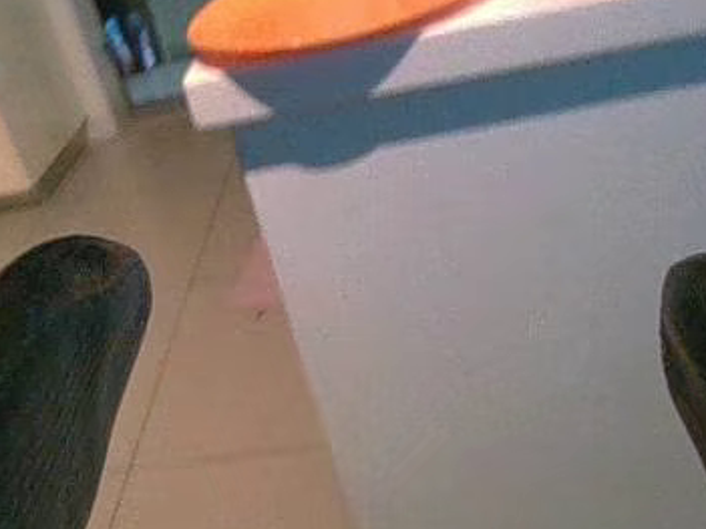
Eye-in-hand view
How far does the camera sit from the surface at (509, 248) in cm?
That's 59.7 centimetres.
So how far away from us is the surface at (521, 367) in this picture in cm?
About 66.0 centimetres from the camera.
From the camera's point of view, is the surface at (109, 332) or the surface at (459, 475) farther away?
My answer is the surface at (459, 475).
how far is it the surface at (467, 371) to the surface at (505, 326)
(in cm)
Somewhere around 5.1 centimetres.
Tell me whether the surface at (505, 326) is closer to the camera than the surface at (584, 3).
No
